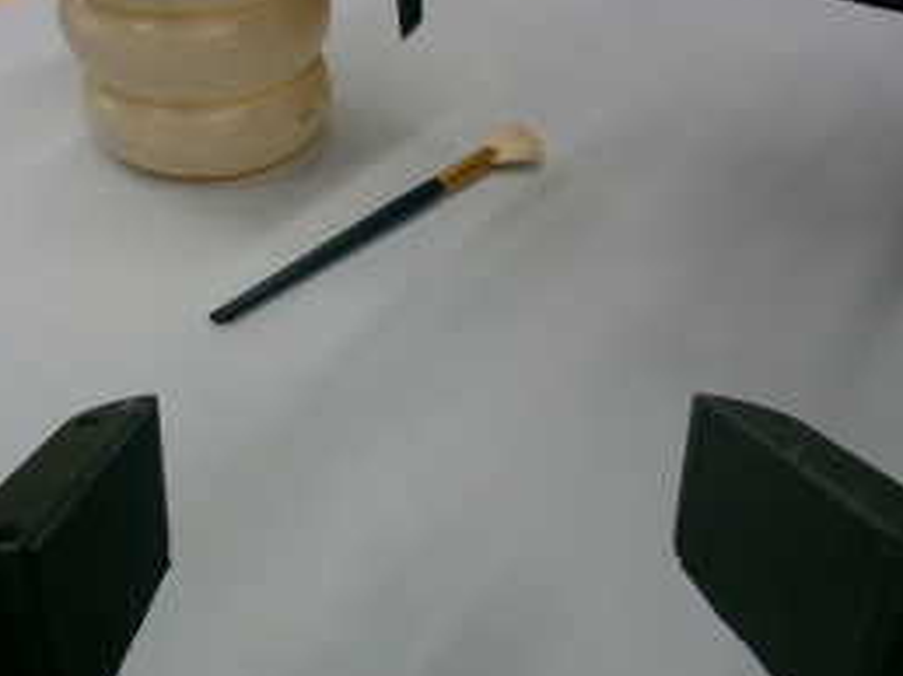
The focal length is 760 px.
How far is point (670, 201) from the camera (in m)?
0.305
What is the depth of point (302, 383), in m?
0.233
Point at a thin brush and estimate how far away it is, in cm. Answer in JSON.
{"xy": [509, 148], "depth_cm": 30.9}
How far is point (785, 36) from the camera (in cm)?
40.9
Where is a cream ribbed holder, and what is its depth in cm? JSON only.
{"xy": [190, 40], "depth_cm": 25.5}
